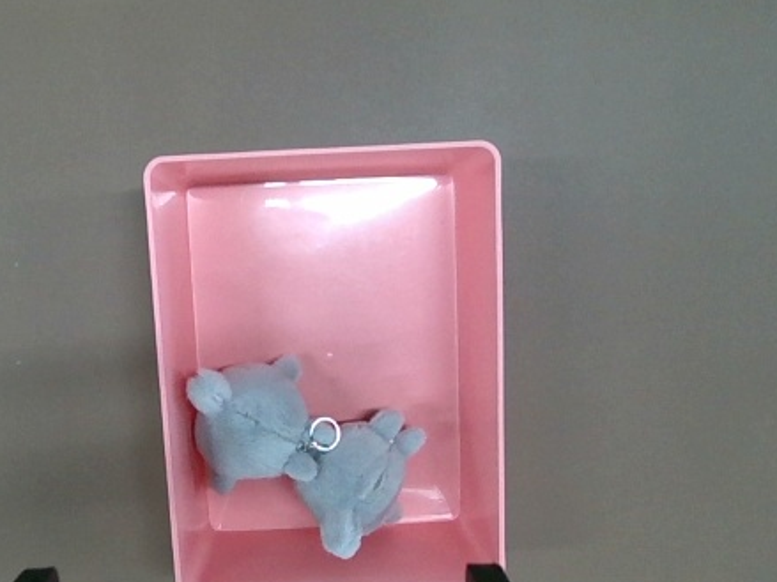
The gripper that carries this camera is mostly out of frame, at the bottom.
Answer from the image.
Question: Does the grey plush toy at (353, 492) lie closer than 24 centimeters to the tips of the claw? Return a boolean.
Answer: false

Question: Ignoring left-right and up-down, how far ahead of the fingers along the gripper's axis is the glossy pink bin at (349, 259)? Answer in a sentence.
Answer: The fingertips would draw level with the glossy pink bin at (349, 259) after a forward move of 412 millimeters.

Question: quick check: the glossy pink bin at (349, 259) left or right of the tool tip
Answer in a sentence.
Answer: To reach the glossy pink bin at (349, 259), the hand has to go right.

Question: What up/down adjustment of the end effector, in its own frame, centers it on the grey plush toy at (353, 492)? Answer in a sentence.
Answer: The TCP, moving up or down in the gripper's frame to center on the grey plush toy at (353, 492), needs to go 106 millimeters down.

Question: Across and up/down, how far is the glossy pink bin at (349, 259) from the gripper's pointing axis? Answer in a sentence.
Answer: The in-plane displacement from the gripper axis to the glossy pink bin at (349, 259) amounts to 48 millimeters to the right and 69 millimeters up.

